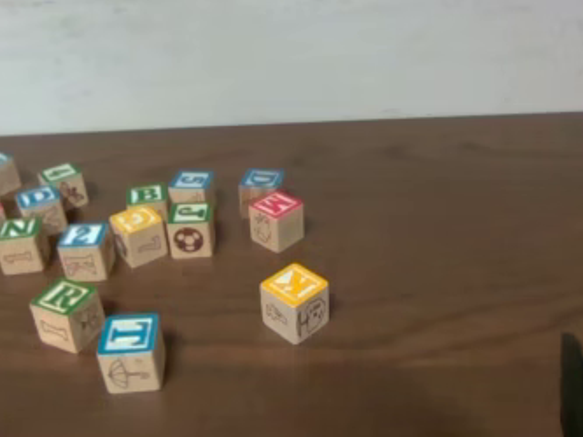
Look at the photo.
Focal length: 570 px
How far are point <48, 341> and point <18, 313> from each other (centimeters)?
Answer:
approx. 4.2 cm
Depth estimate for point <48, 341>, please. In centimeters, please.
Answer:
approx. 34.2 cm
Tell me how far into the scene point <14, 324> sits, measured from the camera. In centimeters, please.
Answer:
approx. 35.9 cm
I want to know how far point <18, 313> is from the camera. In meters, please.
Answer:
approx. 0.367 m
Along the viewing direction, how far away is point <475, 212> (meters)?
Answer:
approx. 0.458 m
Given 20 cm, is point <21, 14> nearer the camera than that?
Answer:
no
